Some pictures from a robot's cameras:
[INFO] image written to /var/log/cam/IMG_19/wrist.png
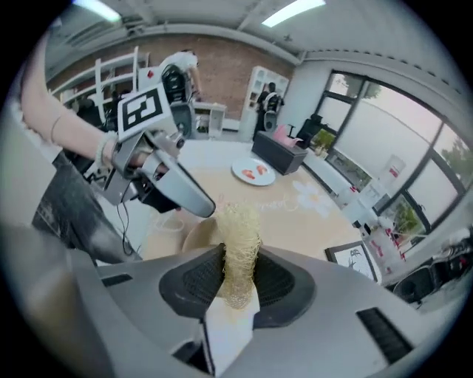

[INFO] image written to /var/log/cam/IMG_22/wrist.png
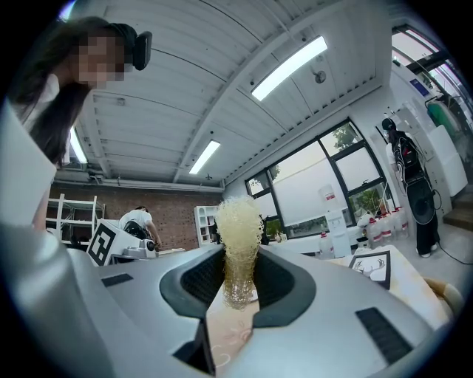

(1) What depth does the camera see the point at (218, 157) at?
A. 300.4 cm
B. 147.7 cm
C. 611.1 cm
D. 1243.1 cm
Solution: A.
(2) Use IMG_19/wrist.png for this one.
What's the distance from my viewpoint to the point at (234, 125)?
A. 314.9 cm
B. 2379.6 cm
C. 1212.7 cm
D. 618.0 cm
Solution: A.
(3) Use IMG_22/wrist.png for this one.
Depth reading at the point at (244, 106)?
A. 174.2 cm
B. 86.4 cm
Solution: A.
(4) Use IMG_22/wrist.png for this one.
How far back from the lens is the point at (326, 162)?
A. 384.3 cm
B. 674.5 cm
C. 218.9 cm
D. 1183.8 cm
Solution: C.
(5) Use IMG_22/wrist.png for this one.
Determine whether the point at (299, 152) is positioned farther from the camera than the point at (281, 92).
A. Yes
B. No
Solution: A.
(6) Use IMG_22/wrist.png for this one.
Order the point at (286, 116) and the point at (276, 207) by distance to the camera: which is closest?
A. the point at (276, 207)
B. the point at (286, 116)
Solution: B.
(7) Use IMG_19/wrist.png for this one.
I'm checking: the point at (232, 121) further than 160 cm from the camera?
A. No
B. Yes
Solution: B.
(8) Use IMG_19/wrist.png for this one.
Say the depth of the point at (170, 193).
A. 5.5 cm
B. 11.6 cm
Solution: B.
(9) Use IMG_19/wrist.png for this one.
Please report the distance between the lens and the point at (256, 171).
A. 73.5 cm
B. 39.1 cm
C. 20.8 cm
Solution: B.
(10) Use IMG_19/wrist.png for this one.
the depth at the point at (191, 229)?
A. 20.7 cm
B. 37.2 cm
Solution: A.
